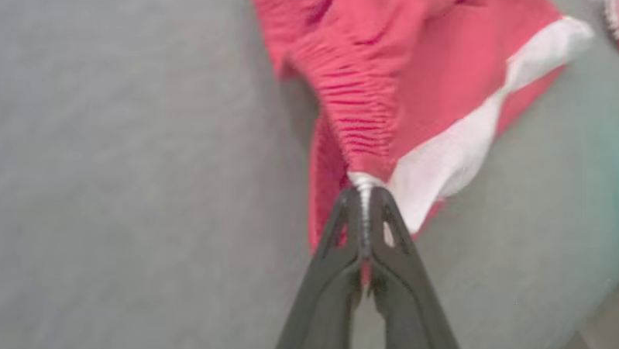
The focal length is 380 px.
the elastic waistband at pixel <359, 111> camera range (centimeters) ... 12
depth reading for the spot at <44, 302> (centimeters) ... 13
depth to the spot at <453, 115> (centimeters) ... 18
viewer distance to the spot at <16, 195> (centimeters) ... 14
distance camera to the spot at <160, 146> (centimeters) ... 16
